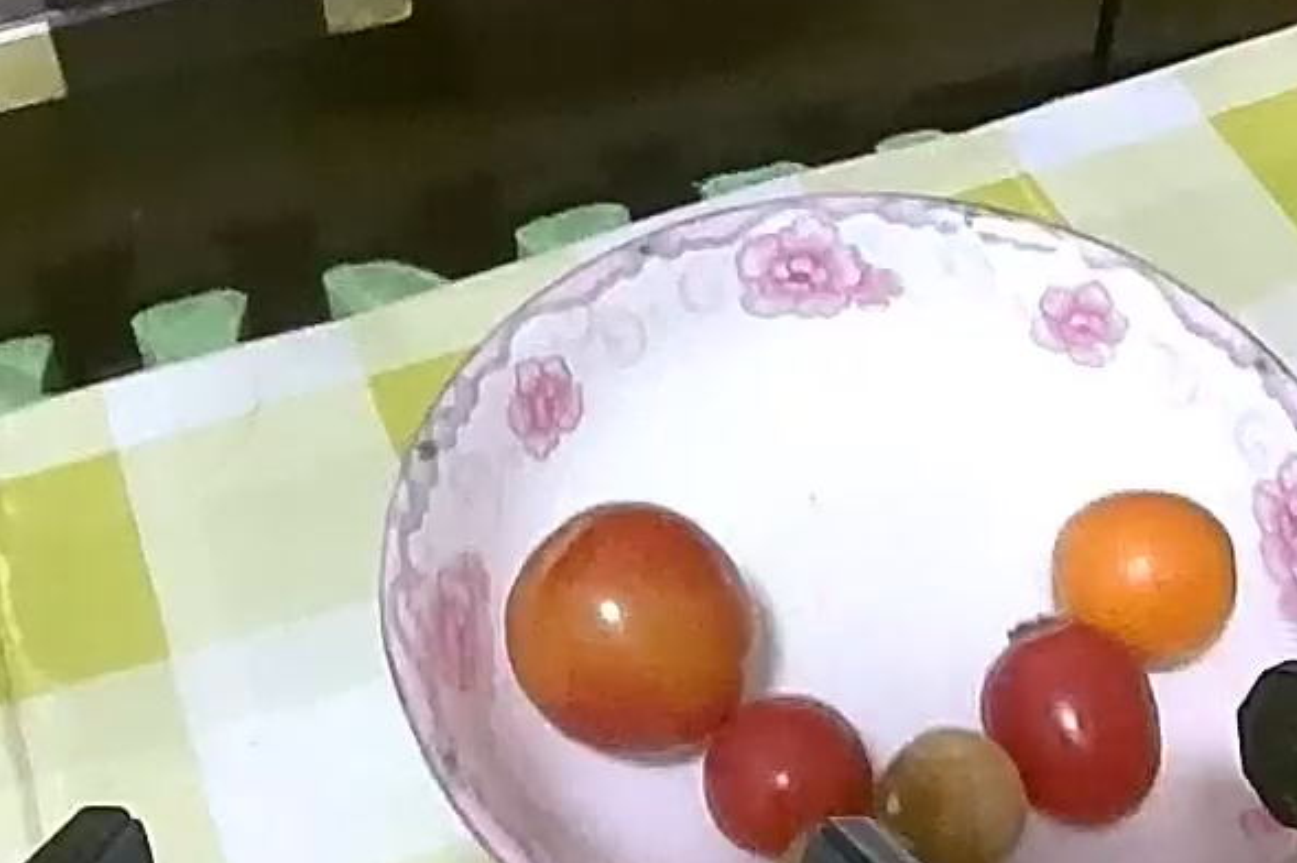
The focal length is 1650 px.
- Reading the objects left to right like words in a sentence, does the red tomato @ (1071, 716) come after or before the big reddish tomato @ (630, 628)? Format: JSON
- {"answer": "after"}
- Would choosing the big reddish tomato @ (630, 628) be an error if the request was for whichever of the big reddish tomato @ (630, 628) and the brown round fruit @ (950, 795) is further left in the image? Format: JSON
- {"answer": "no"}
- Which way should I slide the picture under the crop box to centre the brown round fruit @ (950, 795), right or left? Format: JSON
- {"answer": "left"}
